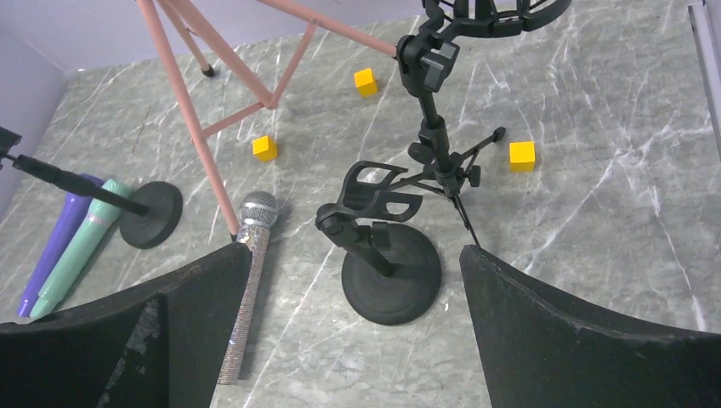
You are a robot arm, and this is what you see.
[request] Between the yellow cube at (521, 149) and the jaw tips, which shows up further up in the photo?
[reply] the yellow cube at (521, 149)
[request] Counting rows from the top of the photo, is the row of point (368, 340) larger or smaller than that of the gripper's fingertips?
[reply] larger
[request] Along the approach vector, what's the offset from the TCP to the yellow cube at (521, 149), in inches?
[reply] ~8.9 inches
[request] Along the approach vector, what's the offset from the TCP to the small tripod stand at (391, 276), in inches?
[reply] ~4.7 inches
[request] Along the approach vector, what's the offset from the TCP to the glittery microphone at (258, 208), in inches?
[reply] ~8.3 inches
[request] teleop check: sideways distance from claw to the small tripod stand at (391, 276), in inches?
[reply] right 1.3 inches
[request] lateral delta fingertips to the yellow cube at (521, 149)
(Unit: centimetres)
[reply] right 17.6 centimetres
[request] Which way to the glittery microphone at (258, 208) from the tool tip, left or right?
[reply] left
